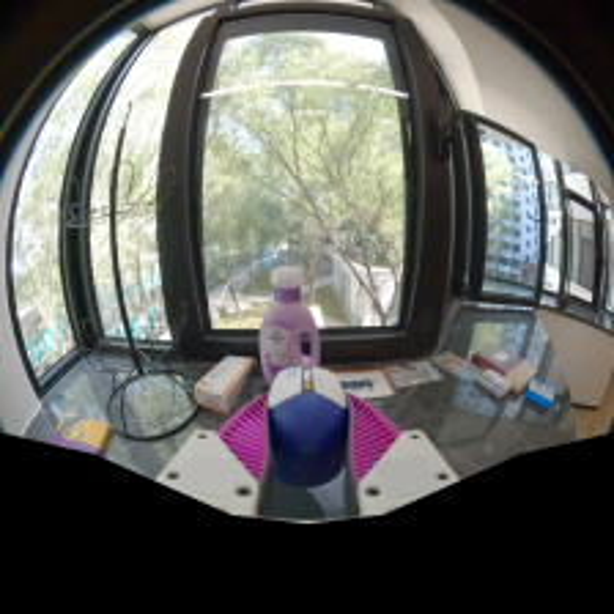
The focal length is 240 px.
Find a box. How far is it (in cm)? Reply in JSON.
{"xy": [226, 382], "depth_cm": 46.4}
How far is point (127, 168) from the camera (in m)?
0.45
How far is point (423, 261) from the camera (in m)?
0.53
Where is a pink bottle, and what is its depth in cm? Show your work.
Position in the image: (289, 319)
Edge pixels: (262, 326), (311, 320)
Size in the image = sqrt((311 - 262)**2 + (326 - 320)**2) = 49 px
True size ~ 9.8 cm
Depth = focal length * true size / size in the image = 240 * 9.8 / 49 = 48.0 cm
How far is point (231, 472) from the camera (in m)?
0.07
